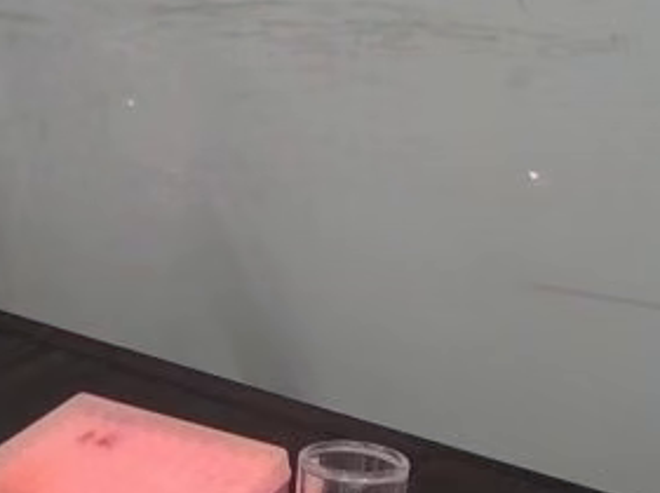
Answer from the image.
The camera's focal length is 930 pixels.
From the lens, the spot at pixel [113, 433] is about 0.394 m away.
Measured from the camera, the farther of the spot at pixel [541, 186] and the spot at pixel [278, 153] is the spot at pixel [278, 153].
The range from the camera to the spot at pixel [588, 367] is 0.734 m.
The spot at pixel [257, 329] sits 0.923 m from the camera.
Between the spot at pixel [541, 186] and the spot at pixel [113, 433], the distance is 0.421 m.
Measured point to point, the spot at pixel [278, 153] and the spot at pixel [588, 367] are 0.321 m apart.
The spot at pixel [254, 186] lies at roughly 0.858 m from the camera.
